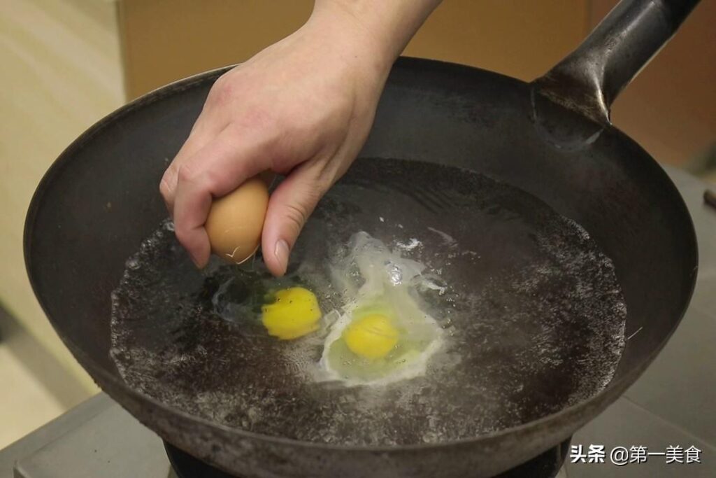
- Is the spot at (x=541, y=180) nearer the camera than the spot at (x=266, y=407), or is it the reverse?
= spot at (x=266, y=407)
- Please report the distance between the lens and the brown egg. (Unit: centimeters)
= 75.2
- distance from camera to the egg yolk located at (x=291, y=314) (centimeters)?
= 78.0
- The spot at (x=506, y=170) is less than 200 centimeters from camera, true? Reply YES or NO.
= YES
